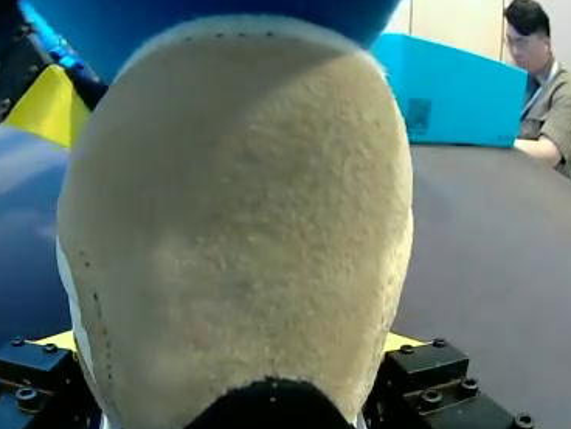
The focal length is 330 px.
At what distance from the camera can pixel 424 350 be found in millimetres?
80

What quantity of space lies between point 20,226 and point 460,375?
0.270 m

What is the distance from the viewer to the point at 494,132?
45.2cm

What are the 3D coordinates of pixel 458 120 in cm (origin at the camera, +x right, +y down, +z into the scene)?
(25.8, -13.2, 41.8)

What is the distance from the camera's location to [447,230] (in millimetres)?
231

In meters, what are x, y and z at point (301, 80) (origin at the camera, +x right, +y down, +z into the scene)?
(0.003, -0.022, 0.050)

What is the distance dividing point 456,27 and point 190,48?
286.8 cm

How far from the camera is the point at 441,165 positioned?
35.1 cm

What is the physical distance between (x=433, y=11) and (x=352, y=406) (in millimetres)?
2817

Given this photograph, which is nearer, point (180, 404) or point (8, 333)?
point (180, 404)

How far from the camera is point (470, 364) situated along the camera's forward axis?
128 mm

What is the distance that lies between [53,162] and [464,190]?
43.6 centimetres

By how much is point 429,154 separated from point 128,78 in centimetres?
39.6

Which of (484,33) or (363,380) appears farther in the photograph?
(484,33)

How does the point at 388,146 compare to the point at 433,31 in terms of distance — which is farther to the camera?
the point at 433,31

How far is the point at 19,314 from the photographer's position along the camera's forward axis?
12.1 cm

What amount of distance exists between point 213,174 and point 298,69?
2.2 cm

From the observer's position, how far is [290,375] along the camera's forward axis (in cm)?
5.5

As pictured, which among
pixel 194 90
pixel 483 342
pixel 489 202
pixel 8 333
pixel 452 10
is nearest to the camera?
pixel 194 90

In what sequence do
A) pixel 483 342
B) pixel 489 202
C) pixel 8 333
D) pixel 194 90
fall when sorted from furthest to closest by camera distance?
pixel 489 202, pixel 483 342, pixel 8 333, pixel 194 90

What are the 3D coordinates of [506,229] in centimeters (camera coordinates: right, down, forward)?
(19.6, 1.4, 23.9)

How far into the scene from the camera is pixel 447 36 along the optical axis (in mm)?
2118

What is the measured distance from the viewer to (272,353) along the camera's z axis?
0.054 meters
